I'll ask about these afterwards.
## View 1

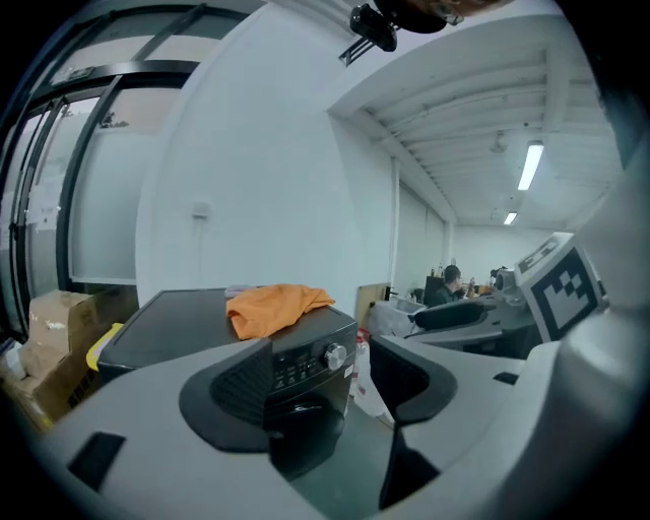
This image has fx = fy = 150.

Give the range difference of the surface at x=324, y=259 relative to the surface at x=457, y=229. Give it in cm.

-226

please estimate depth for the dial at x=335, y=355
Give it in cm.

33

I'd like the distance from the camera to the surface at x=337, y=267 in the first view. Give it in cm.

133

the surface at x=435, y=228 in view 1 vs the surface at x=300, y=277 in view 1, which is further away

surface at x=435, y=228 in view 1

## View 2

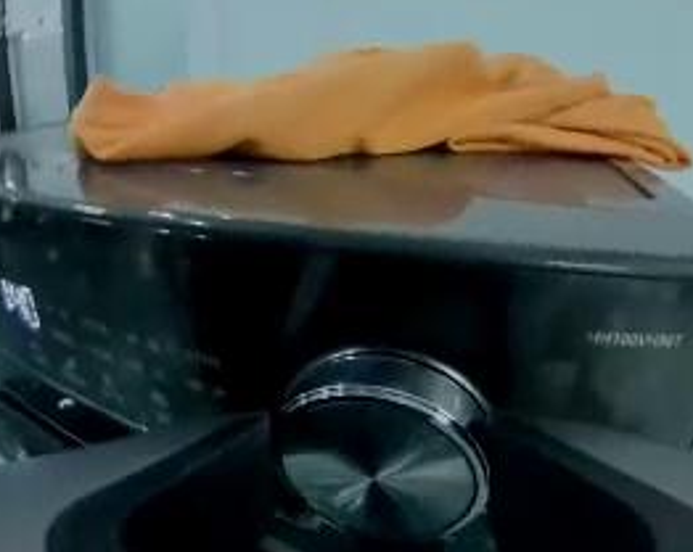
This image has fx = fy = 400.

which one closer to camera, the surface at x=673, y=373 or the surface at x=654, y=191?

surface at x=673, y=373

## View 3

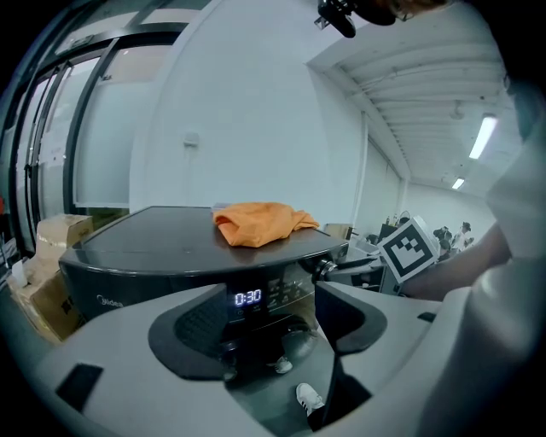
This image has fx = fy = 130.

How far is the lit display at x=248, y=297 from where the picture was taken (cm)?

17

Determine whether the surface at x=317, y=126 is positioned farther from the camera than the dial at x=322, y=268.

Yep.

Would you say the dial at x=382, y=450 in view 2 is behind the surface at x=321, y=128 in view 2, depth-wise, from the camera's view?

Nope.

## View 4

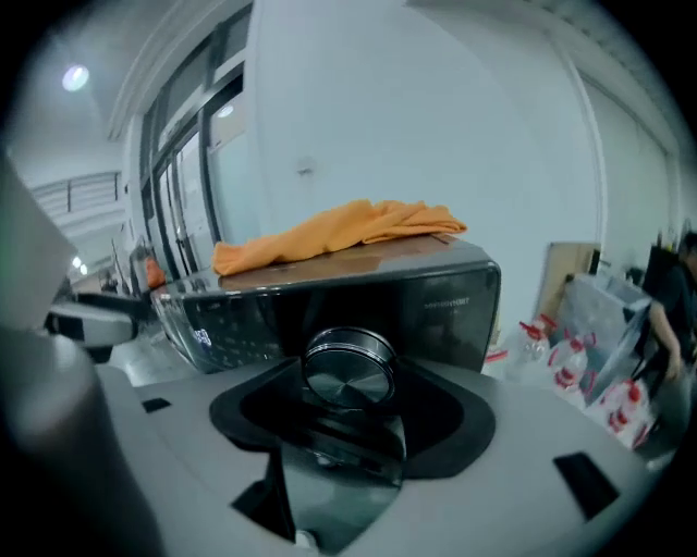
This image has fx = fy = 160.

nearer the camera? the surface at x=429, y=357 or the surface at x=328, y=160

surface at x=429, y=357

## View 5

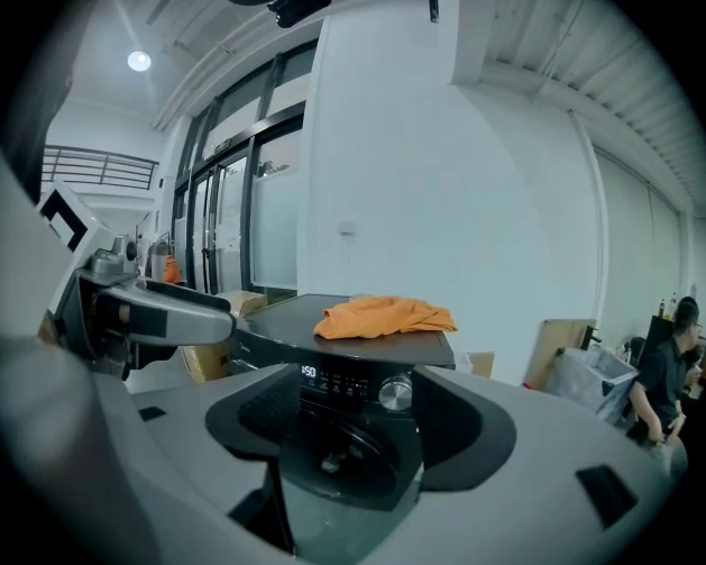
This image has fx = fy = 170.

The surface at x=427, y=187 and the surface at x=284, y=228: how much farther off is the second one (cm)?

70

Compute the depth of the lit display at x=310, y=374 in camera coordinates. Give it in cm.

33

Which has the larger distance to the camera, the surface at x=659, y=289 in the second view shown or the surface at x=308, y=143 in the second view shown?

surface at x=308, y=143 in the second view shown

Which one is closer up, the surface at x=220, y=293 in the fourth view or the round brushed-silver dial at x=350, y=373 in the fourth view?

round brushed-silver dial at x=350, y=373 in the fourth view

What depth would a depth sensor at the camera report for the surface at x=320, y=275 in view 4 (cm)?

11

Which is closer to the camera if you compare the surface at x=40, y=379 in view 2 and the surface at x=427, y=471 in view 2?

surface at x=427, y=471 in view 2

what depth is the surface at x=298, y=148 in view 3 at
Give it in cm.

100

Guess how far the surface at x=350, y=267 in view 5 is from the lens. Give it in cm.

109

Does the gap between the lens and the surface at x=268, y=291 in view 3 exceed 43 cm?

Nope.

